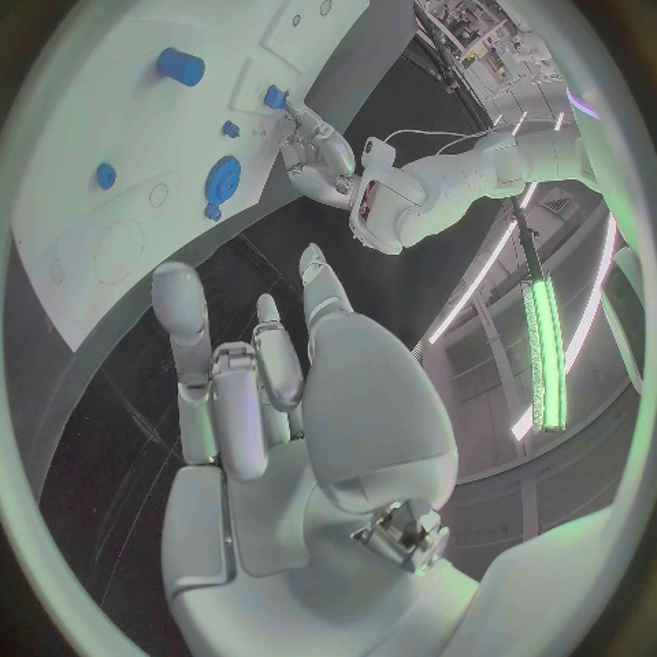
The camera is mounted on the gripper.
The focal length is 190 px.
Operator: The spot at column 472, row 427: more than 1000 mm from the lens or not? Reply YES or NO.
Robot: YES.
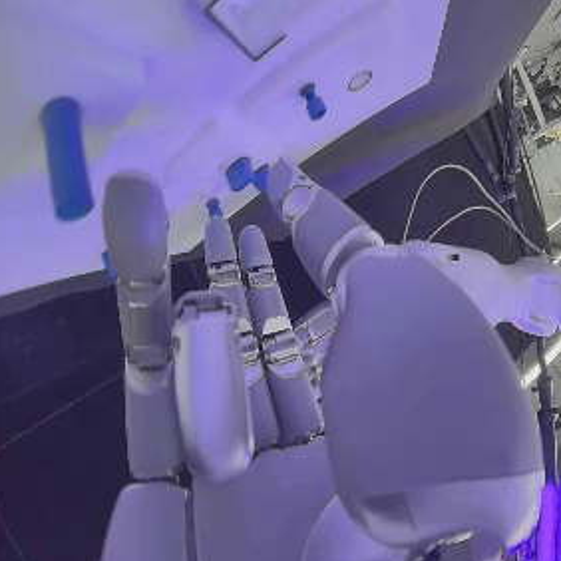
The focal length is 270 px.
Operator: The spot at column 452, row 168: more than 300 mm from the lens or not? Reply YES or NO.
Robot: YES.
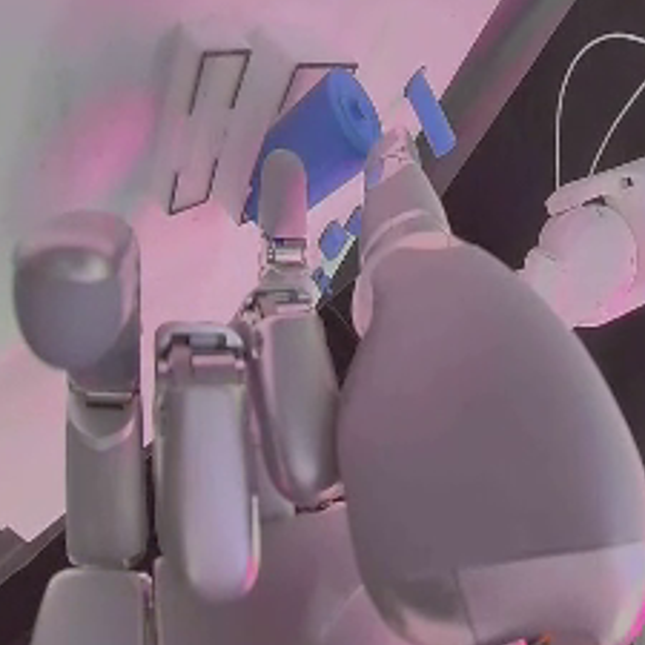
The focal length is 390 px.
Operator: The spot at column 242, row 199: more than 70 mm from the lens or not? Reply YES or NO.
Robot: YES.
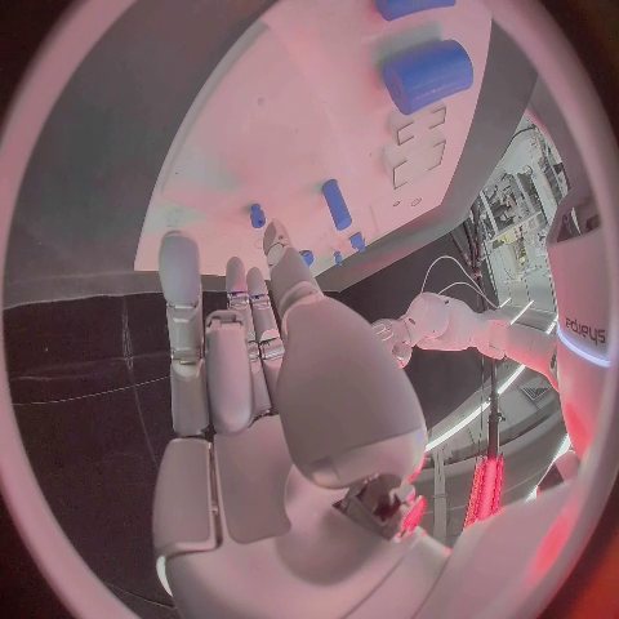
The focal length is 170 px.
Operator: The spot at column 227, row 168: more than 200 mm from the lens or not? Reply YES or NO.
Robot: NO.
